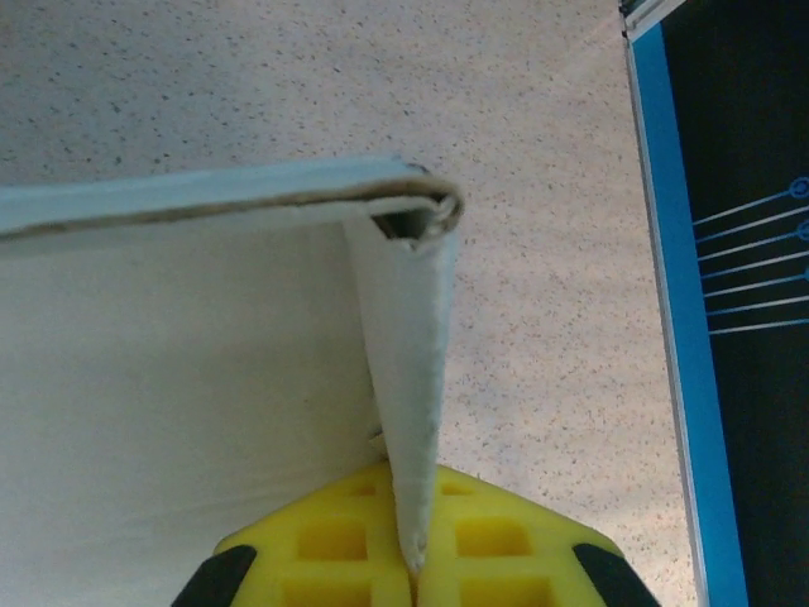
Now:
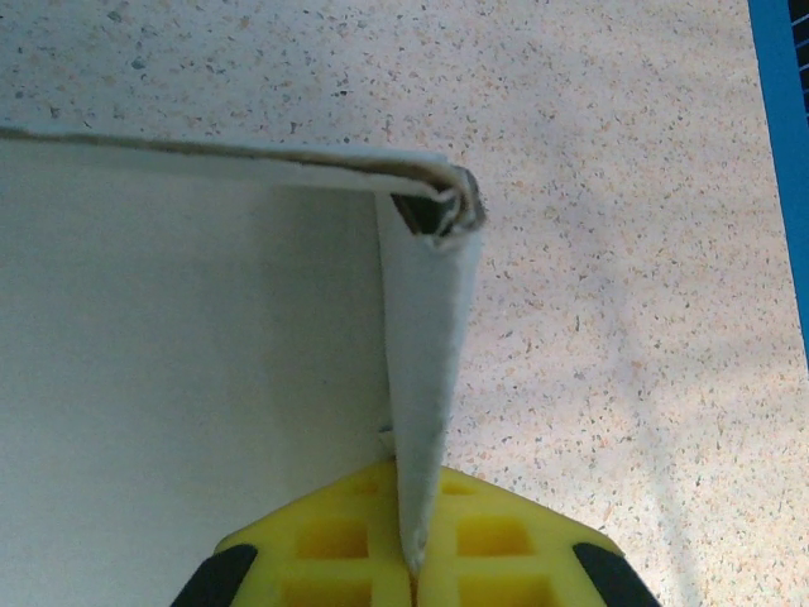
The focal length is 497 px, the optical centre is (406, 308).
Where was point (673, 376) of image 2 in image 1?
hidden
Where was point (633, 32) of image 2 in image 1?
[544, 254]
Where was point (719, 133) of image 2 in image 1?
[615, 323]
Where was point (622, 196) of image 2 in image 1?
[523, 381]
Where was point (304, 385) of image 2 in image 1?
hidden
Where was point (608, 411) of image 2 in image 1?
hidden
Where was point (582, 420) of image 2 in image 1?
hidden
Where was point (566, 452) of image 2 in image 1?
hidden
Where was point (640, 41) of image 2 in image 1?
[549, 259]
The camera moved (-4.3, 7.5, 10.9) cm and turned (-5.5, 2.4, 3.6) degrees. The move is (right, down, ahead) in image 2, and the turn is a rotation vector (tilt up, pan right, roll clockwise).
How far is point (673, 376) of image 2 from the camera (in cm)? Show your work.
Match in image 1: hidden, so can't triangulate
Depth by eye ≈ 27.1 cm
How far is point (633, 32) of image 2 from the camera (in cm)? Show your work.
Match in image 1: (544, 254)
Lens distortion: small
With the camera's turn undone = (544, 254) rotated by (5.5, -2.4, -3.6) degrees = (519, 198)
Shift in y = 198 - 32 = 166 px
Pixels from centre = 198 - 308 = -110 px
Depth = (focal length * move down - pixels from centre * move ahead) / shift = (497 * 7.5 - (-110) * 10.9) / 166 = (3727.5 - (-1199)) / 166 = 4926.5 / 166 = 29.7 cm
